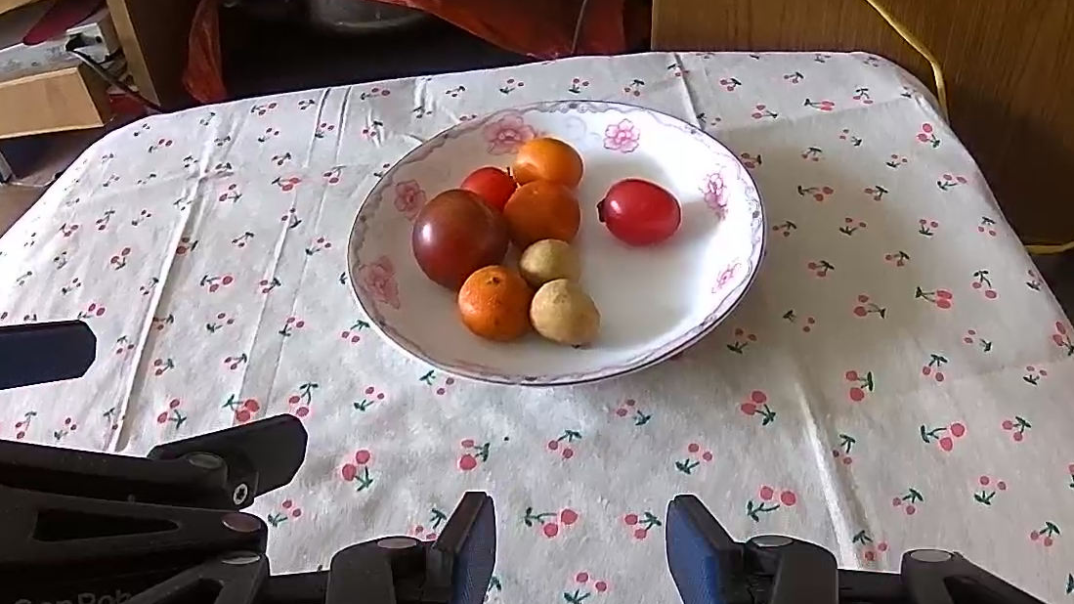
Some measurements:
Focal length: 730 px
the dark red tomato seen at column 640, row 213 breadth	3 centimeters.
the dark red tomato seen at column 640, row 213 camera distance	32 centimeters.
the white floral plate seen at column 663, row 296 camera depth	31 centimeters.
